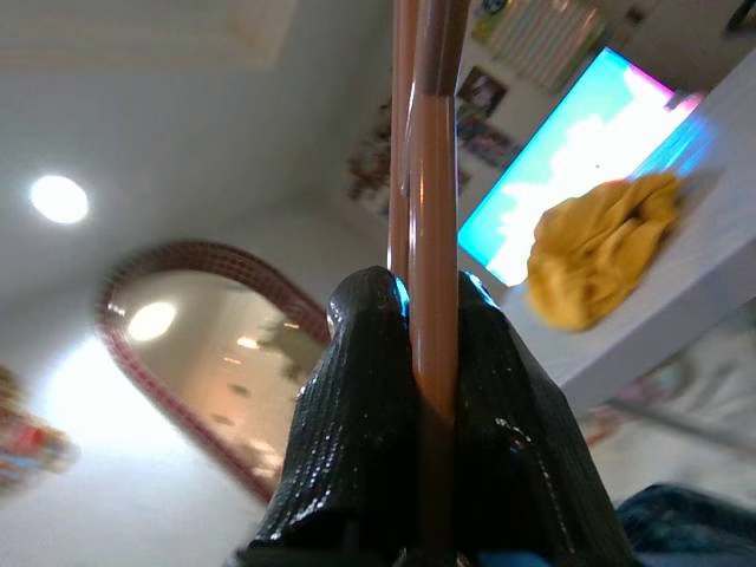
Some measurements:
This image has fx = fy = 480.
Check whether the width of the cloth at (x=597, y=241) is under 0.3 m.
yes
What distance separates the cloth at (x=597, y=241) from the camera? In m, please.
0.550
